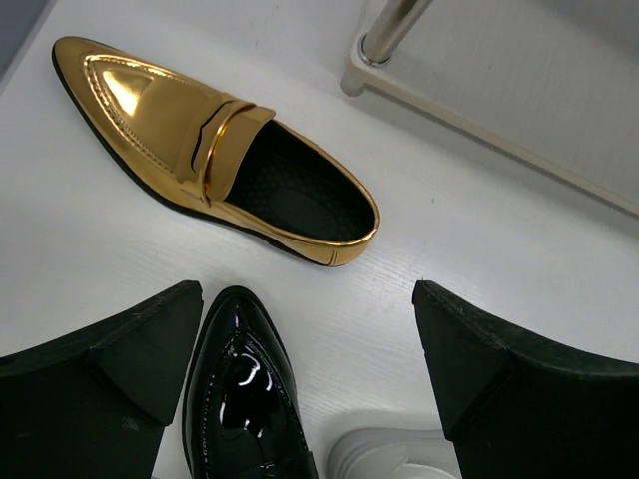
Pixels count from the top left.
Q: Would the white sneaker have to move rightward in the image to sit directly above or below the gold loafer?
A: no
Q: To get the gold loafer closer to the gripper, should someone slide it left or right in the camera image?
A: right
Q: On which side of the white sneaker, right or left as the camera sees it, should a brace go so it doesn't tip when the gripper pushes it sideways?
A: right
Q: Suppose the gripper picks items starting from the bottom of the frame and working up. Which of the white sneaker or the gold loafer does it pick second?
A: the gold loafer
